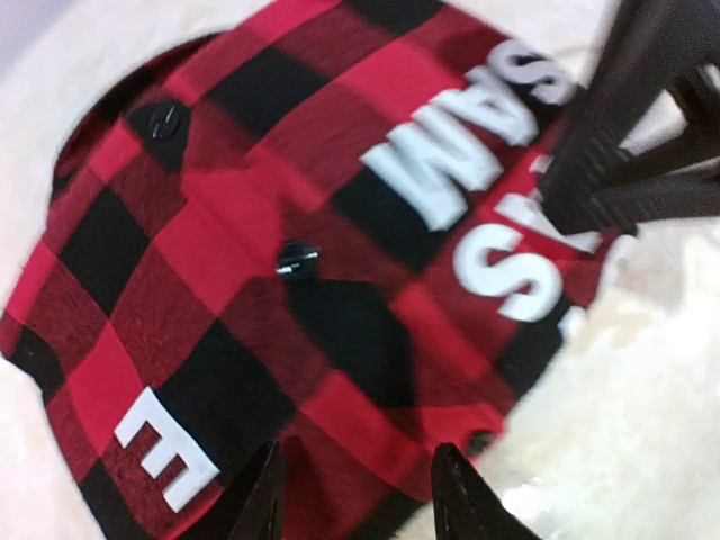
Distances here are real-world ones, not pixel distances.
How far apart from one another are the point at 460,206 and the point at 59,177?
0.203 metres

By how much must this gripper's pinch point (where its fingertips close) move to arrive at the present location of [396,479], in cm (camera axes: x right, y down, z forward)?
(1.1, 1.2, 1.1)

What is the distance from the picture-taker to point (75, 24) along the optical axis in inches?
8.90

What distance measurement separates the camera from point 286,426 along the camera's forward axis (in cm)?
10.2

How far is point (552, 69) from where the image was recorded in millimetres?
140

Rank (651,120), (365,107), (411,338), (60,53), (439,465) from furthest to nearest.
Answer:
(60,53) → (651,120) → (365,107) → (411,338) → (439,465)

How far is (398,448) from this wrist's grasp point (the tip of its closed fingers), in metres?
0.017

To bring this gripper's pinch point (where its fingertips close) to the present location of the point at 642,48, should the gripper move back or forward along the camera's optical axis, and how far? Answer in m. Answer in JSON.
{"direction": "back", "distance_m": 0.031}

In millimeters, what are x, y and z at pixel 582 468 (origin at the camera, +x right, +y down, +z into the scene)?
(100, 91, 134)

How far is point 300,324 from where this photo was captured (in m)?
0.108

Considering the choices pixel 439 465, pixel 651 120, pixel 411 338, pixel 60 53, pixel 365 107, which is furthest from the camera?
pixel 60 53

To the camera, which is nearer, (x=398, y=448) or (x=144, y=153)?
(x=398, y=448)

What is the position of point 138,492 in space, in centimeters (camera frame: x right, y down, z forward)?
(-7.4, 7.7, 9.9)

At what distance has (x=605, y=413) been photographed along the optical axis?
13.9 cm

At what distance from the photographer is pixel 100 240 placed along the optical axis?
0.124m

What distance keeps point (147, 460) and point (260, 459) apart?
0.054 m

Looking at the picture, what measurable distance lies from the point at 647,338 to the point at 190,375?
19.4 cm

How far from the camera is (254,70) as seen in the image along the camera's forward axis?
145 millimetres

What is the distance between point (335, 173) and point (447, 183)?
3.8 centimetres

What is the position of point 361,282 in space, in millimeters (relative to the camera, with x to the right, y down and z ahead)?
(1, 5, 111)

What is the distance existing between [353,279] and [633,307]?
0.455 ft

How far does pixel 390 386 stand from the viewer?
10.7 centimetres

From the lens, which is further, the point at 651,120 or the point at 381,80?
the point at 651,120

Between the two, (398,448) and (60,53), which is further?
(60,53)

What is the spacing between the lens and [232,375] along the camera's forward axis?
4.16 inches

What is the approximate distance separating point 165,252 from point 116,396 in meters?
0.054

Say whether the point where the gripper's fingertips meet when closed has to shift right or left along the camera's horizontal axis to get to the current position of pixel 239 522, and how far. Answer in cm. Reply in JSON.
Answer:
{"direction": "left", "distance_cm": 2.2}
